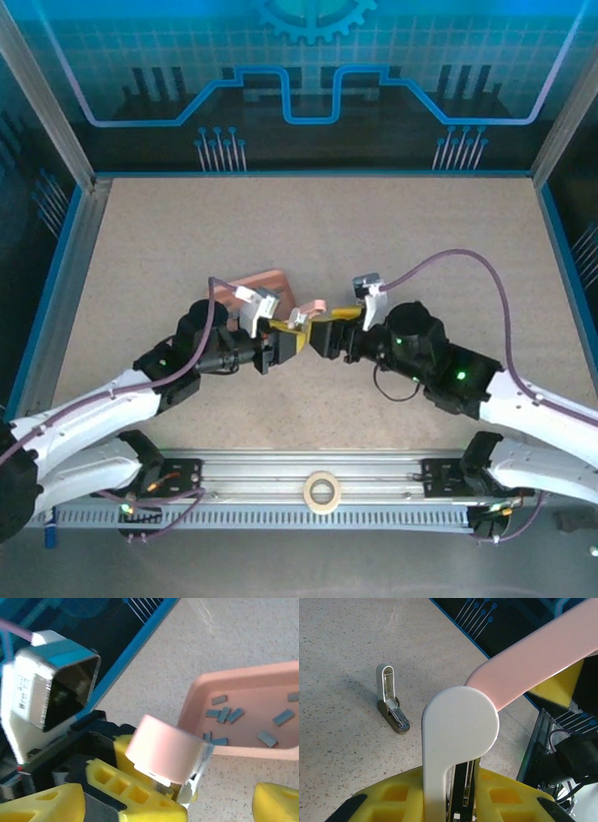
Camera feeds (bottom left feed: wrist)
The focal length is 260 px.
the pink lid seen at (163, 748) distance from lens:
11.9 centimetres.
camera-to-pink tray seen at (245, 751) distance:
31.4 centimetres.
camera distance difference the spot at pixel (162, 649) vs the spot at pixel (249, 815):
33.6 centimetres.
lens-to-spot at pixel (147, 681) distance:
59.1 centimetres.
depth at the spot at pixel (252, 749):
29.6 centimetres.
the spot at pixel (119, 777) observed depth:
14.8 centimetres.
the spot at pixel (147, 763) camera range:
12.2 centimetres.
